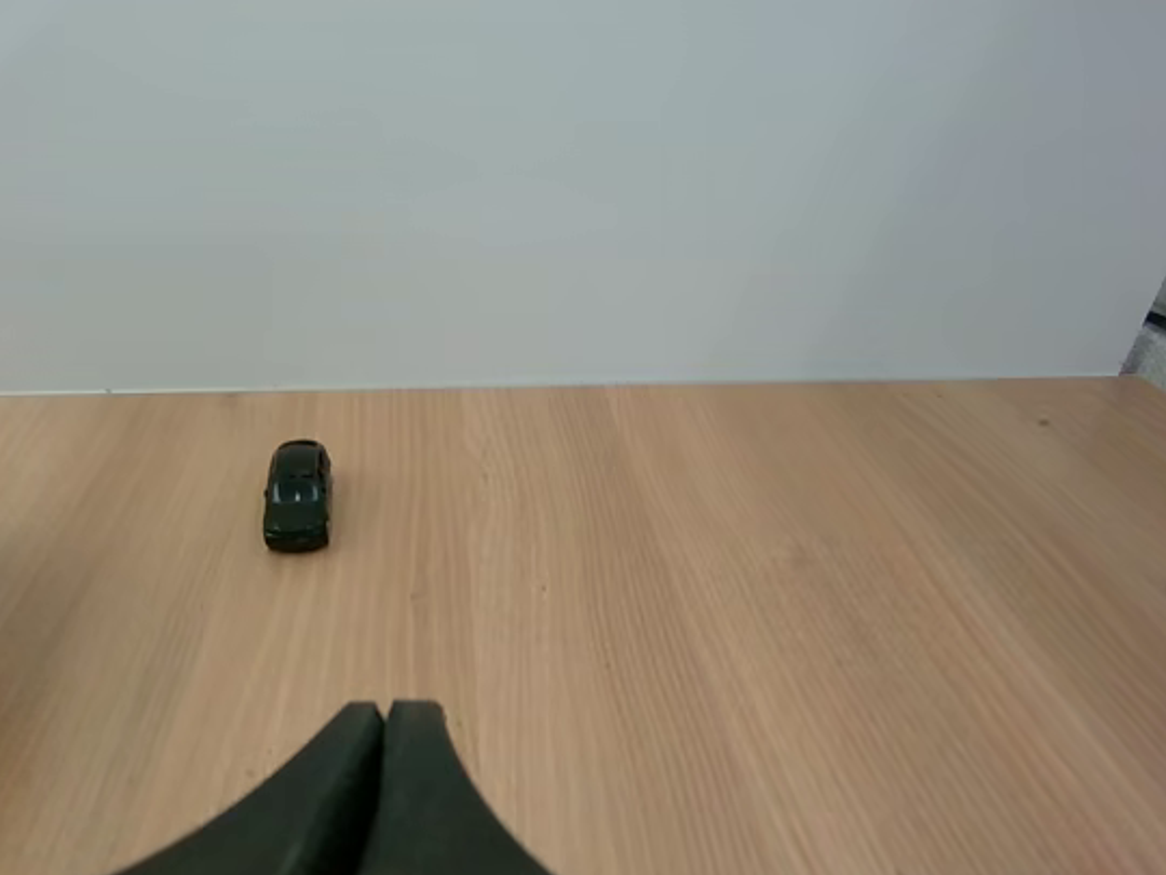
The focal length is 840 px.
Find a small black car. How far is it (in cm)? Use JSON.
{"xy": [299, 474], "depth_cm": 37.5}
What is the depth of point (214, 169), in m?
0.418
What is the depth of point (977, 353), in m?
0.504
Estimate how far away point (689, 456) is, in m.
0.427
